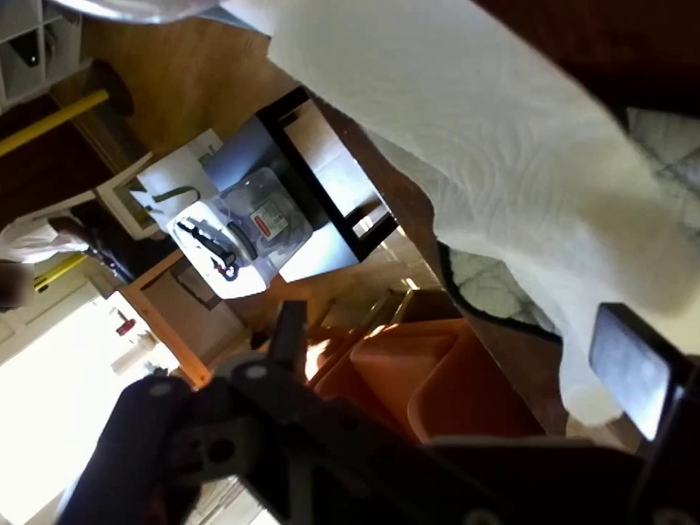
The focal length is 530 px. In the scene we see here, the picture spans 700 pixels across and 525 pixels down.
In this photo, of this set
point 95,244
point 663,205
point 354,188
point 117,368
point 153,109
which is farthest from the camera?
point 117,368

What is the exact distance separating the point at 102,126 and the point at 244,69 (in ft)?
6.369

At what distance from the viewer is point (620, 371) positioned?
0.144 metres

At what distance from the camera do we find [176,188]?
2707 millimetres

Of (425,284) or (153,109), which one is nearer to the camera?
(425,284)

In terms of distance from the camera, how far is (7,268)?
3.252 meters

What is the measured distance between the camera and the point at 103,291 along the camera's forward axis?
3950 millimetres

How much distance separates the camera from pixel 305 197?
1.737 m

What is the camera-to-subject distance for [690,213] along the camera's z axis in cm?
22.6

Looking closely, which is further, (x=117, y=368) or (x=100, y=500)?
(x=117, y=368)

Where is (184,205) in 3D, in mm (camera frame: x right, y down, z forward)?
(-840, -290, 2708)

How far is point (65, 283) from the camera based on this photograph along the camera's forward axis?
392.6 cm

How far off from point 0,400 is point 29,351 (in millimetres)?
362

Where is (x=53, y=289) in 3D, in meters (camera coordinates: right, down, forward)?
(-2.158, 0.194, 3.885)

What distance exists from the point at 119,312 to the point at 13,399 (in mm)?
968

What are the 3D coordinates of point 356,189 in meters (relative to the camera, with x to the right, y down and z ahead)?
(0.027, -0.286, 2.110)

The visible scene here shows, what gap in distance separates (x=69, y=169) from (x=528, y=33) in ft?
14.325

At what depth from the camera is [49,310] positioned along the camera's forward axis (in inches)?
151.80

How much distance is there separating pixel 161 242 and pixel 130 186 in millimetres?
447

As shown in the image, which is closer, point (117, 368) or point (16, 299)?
point (16, 299)

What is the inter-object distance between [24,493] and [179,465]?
449.3 cm

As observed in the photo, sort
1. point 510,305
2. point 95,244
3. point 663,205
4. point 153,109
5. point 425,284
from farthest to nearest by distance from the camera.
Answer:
point 95,244
point 153,109
point 425,284
point 510,305
point 663,205

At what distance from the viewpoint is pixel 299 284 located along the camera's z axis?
329.1 cm
